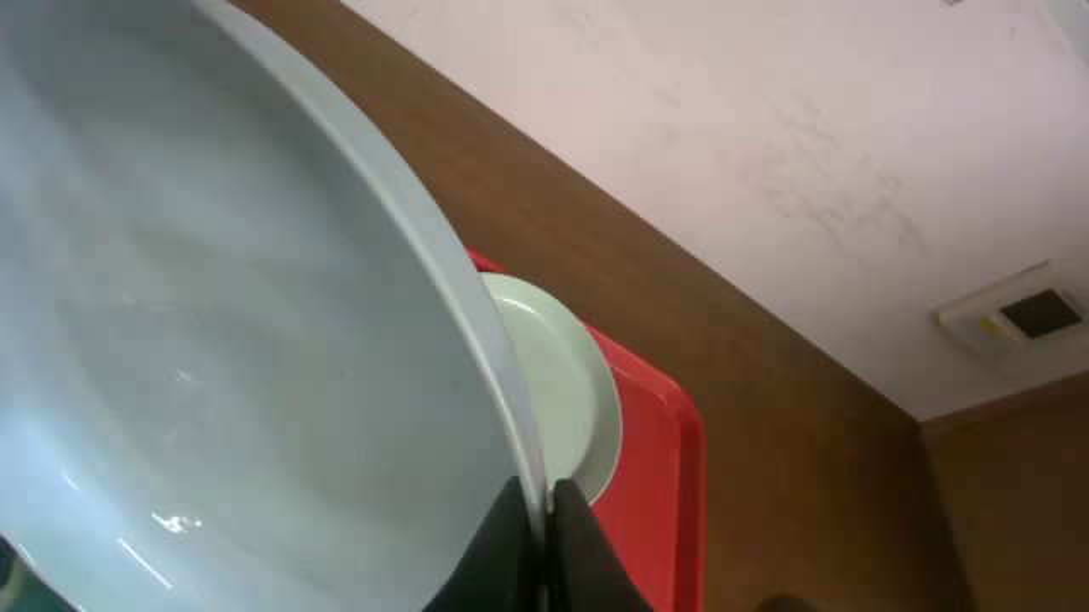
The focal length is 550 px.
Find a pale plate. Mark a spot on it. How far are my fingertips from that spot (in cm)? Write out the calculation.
Where the fingertips would meet: pixel (538, 506), depth ≈ 9.5 cm
Pale plate: pixel (565, 366), depth ≈ 45.5 cm
Ahead = object depth - fingertip depth = 45.5 - 9.5 = 36.0 cm
Right of the fingertips ≈ 2.2 cm
Down from the fingertips ≈ 1.6 cm
Total distance = √(ahead² + right² + down²) = √(36.0² + 2.2² + 1.6²) = 36.1 cm
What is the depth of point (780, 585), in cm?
48.9
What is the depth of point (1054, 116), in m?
0.497
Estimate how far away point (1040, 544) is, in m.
0.674
